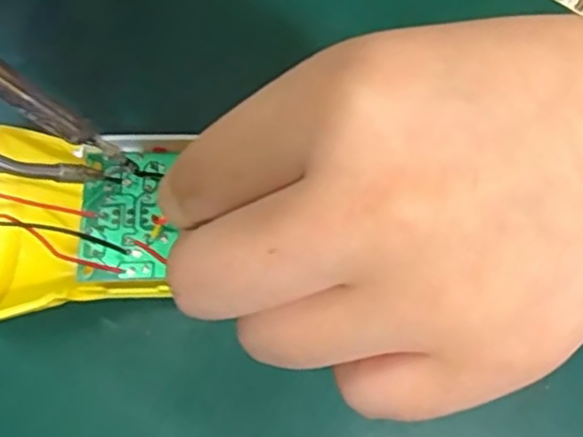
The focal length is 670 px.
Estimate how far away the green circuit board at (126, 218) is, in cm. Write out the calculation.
Edges: (127, 152), (127, 283)
Actual size ~ 3.5 cm
Size in the image = 283 - 152 = 131 px
Depth = focal length * actual size / size in the image = 670 * 3.5 / 131 = 17.9 cm
